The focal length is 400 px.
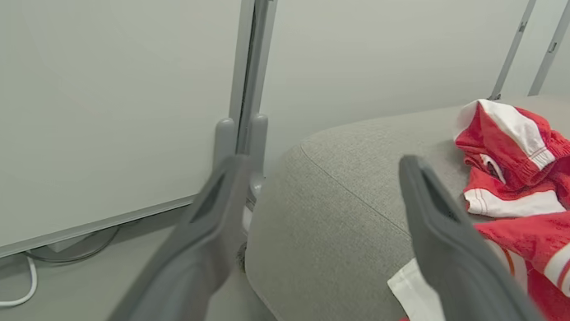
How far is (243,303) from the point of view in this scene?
0.730 metres

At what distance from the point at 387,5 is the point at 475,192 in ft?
2.079

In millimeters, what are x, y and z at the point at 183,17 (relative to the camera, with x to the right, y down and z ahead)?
(-159, -228, 653)

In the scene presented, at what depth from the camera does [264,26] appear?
0.744 meters

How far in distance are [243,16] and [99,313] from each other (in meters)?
0.542

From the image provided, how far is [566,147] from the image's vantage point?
398mm

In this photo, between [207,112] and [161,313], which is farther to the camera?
[207,112]

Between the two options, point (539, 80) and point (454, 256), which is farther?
point (539, 80)

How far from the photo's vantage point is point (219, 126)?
79.5cm

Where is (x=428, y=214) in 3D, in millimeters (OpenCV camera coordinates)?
(29, 11, 78)

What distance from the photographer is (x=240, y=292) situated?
2.453 feet

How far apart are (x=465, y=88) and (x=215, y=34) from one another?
939 millimetres

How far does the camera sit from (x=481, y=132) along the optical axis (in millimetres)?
451

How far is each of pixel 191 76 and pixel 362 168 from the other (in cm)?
37.9

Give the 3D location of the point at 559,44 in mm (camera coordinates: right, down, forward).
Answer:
(913, -384, 1208)

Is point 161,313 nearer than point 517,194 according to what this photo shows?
Yes

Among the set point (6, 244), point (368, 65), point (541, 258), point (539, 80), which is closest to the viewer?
point (541, 258)

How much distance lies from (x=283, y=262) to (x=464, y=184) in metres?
0.243

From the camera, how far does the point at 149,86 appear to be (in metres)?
0.677

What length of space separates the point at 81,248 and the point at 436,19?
0.969 meters

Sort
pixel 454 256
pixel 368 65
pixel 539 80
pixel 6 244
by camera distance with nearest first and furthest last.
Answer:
pixel 454 256 < pixel 6 244 < pixel 368 65 < pixel 539 80

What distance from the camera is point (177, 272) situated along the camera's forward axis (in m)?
0.077

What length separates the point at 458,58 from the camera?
1.172 metres
